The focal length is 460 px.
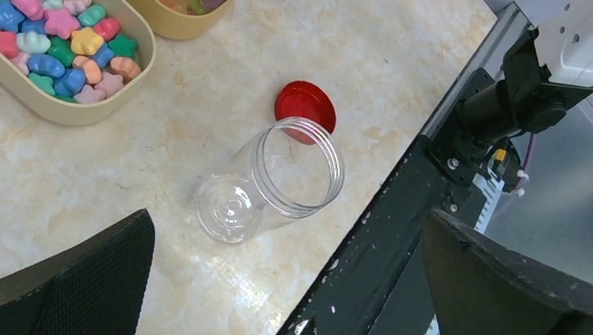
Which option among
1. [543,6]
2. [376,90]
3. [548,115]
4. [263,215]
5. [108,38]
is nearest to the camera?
[263,215]

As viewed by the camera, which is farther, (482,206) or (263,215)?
(482,206)

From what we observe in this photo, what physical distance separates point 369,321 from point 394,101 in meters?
0.25

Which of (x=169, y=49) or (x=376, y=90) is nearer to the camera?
(x=169, y=49)

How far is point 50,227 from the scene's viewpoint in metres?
0.31

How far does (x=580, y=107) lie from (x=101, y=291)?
845mm

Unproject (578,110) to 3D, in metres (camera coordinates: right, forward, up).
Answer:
(0.465, 0.759, 0.094)

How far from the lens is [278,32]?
478 mm

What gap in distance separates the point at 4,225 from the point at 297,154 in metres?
0.24

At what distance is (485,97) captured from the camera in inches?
21.17

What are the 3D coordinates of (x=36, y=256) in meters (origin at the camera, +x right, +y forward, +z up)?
(-0.173, 0.301, -0.059)

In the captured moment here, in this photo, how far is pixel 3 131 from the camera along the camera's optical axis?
0.31 meters

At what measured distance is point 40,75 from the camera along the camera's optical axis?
1.056ft

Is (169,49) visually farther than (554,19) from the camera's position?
No

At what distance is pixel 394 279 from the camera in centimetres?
44.6

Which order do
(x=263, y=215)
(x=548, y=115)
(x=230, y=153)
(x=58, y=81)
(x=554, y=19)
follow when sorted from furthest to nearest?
(x=548, y=115), (x=554, y=19), (x=230, y=153), (x=58, y=81), (x=263, y=215)

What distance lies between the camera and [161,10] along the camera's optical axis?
1.203 feet

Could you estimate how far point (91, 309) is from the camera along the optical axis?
0.10 meters

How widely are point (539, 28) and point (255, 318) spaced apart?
38.7cm

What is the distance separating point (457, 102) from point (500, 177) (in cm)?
11.0

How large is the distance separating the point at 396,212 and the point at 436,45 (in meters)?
0.27

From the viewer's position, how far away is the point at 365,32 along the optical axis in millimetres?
551

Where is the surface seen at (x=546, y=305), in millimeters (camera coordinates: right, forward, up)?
(43, 79, -24)
